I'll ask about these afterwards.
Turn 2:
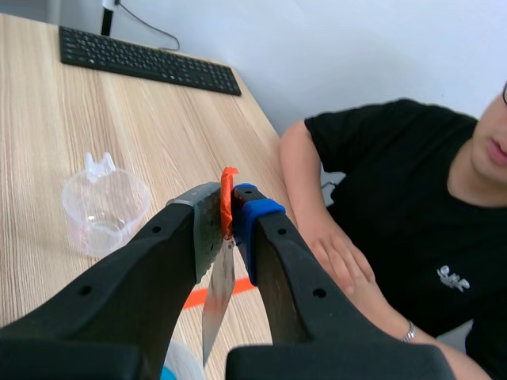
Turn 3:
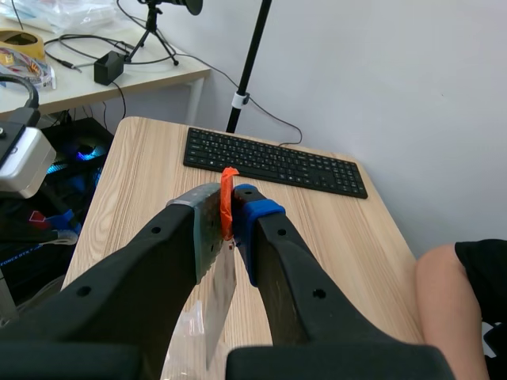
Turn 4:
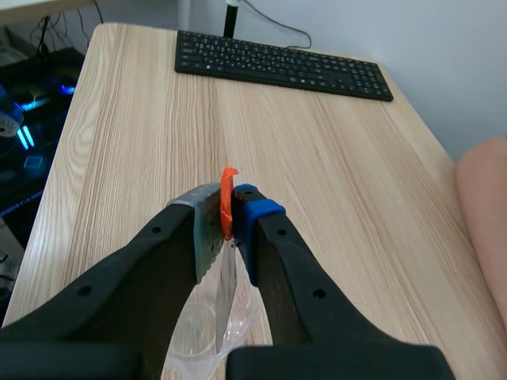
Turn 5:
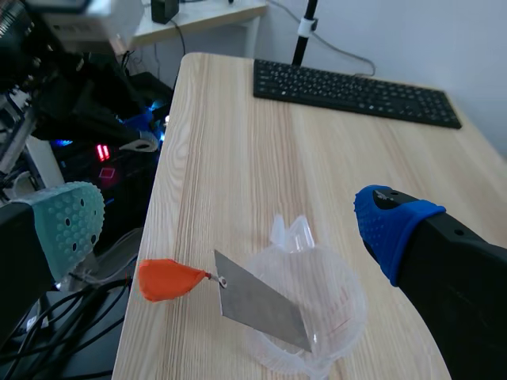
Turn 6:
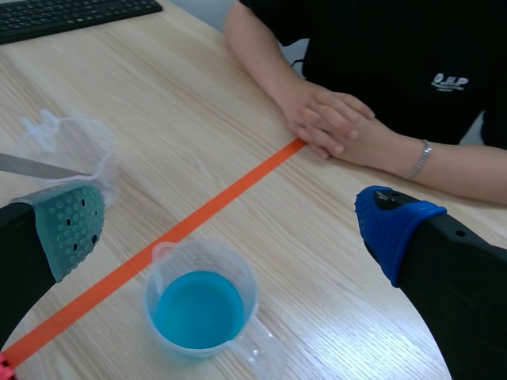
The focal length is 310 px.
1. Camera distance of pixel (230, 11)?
63.4 centimetres.
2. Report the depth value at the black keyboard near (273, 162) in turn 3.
67.8 centimetres.
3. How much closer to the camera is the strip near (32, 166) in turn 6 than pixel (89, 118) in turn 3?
71.0 centimetres.
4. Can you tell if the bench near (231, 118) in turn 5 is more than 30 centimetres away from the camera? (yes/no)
Yes.
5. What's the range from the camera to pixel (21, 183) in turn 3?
18.9 centimetres.
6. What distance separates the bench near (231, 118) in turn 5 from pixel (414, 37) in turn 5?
49.2 centimetres.
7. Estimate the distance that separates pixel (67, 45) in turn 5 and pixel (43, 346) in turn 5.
43.2 centimetres.
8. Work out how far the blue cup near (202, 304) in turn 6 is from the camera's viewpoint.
30.6 centimetres.
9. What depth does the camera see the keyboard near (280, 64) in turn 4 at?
57.2 centimetres.
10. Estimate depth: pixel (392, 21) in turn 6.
49.9 centimetres.
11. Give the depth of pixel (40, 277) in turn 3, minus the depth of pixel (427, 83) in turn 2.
23.7 centimetres.
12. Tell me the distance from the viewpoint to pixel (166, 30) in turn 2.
90.6 centimetres.
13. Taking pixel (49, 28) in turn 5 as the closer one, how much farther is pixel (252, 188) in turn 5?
25.2 centimetres.
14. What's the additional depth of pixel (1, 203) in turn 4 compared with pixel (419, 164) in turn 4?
32.0 centimetres.
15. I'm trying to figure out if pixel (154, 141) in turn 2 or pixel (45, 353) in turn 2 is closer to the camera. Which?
Pixel (45, 353) in turn 2.
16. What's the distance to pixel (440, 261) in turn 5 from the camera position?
7.6 centimetres.
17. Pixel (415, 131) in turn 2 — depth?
57.3 centimetres.
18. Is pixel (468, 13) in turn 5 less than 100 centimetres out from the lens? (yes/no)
Yes.
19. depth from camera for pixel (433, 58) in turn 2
73.1 centimetres.
